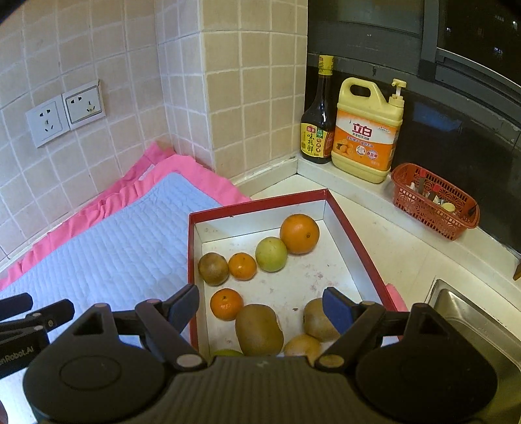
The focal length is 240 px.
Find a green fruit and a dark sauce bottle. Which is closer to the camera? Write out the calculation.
Green fruit: at (271, 253), depth ≈ 32.5 cm
Dark sauce bottle: at (319, 124), depth ≈ 50.5 cm
Comparison: 32.5 < 50.5
Closer to the camera: green fruit
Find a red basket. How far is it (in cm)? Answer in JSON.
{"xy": [430, 205], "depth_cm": 36.6}
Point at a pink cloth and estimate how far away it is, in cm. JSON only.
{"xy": [182, 173], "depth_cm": 46.5}
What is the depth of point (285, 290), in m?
0.324
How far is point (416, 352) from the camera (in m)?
0.053
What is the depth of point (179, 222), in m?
0.433
